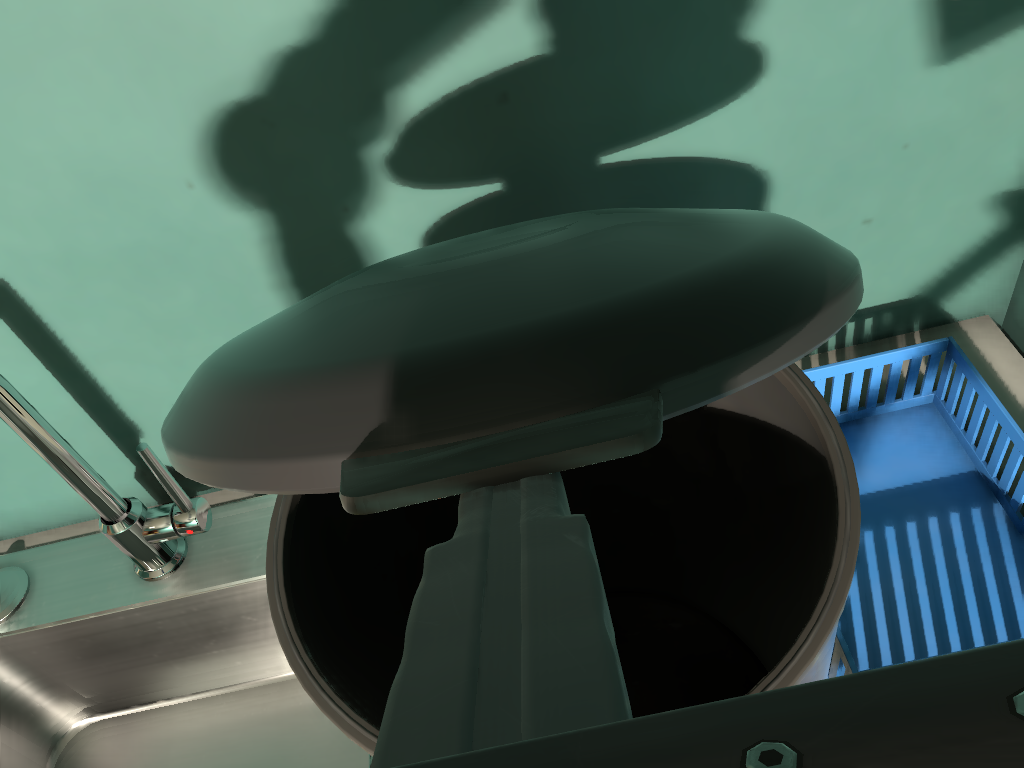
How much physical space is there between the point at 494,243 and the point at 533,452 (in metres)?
0.118

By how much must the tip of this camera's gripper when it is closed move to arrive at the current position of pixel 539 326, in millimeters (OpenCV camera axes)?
(5, -43, 17)

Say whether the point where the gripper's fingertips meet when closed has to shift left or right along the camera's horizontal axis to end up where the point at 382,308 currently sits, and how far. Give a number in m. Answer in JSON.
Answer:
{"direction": "left", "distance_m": 0.040}

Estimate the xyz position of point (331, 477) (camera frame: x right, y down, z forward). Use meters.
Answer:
(-0.044, 0.023, 0.196)

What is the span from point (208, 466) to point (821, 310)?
0.170 meters

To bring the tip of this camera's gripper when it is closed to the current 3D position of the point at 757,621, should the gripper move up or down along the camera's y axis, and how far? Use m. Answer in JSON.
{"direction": "down", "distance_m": 0.134}

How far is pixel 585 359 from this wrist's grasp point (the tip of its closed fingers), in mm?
39

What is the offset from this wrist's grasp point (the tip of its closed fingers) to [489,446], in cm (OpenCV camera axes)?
(-0.7, -1.5, -0.6)

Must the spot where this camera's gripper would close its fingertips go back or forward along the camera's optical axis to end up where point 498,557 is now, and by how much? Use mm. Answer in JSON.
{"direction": "back", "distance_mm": 48}

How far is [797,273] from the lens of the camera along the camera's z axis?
0.736 feet

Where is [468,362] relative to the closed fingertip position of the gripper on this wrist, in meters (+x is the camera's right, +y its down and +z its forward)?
(-0.012, -0.034, 0.012)

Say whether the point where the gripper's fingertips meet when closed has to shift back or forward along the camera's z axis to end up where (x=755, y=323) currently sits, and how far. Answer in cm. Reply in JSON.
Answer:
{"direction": "forward", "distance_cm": 2.0}

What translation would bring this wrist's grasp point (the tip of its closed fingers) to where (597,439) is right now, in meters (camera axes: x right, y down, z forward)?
(0.016, -0.018, -0.018)

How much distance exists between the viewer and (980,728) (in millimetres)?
61

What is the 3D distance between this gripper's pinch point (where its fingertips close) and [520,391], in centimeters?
2.8

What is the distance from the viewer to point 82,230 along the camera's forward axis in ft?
2.011

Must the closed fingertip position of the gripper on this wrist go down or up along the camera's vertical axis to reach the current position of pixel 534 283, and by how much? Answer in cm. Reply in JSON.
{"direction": "up", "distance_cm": 5.7}

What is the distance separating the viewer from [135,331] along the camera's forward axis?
27.07 inches

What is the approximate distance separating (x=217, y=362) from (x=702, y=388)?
0.156 metres

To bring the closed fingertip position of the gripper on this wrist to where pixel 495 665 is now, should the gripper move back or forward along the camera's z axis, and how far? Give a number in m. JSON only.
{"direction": "back", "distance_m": 0.079}
